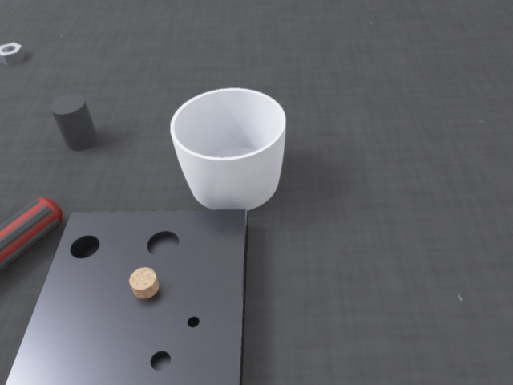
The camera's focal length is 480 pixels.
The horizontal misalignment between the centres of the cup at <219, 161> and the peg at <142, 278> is 83mm.
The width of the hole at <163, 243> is 15mm.
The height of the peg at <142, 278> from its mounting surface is 7mm.
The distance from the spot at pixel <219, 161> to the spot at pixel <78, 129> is 106mm.
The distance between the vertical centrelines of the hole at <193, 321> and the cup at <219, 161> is 93mm.
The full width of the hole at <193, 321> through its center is 5mm.
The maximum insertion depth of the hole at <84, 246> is 8mm.
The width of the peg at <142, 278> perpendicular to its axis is 11mm.
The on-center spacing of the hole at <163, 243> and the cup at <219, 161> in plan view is 60mm.
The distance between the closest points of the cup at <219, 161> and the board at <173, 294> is 6mm.
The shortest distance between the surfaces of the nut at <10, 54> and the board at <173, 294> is 186mm.
